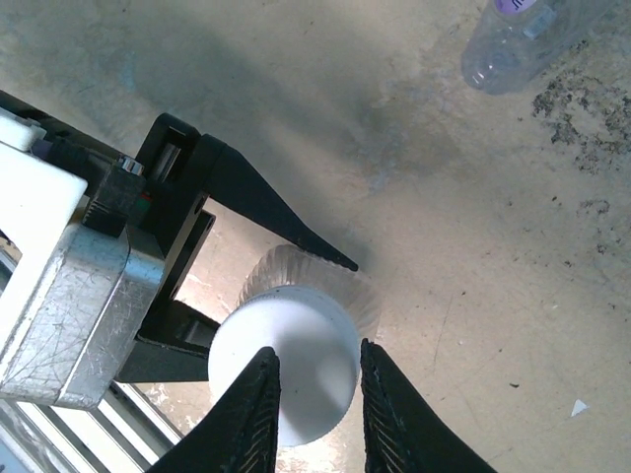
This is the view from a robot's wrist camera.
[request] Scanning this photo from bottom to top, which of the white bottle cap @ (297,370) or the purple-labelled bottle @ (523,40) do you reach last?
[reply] The purple-labelled bottle.
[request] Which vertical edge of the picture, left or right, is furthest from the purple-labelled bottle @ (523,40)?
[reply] Left.
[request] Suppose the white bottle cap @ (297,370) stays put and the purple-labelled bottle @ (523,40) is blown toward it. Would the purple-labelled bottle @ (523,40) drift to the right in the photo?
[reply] No.
